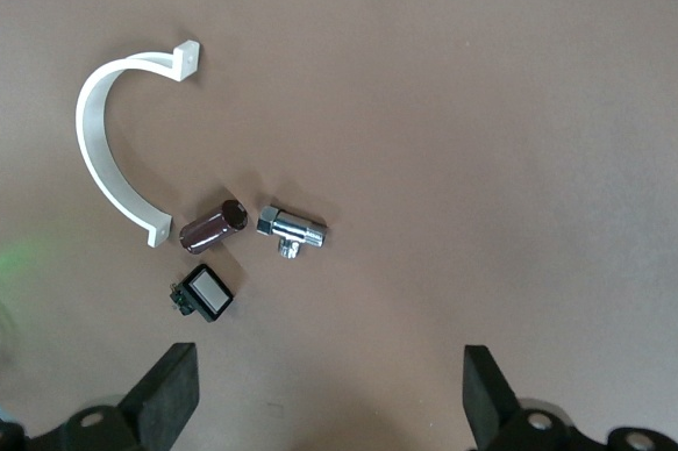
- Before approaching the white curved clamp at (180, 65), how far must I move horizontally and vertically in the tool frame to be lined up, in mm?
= left 123, then up 146
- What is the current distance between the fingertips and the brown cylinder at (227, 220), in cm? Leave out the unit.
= 25.1
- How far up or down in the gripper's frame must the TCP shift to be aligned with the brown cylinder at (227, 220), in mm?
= up 24
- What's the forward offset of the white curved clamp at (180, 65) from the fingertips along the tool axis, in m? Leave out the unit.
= 0.184
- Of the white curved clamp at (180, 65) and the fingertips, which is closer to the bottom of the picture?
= the fingertips
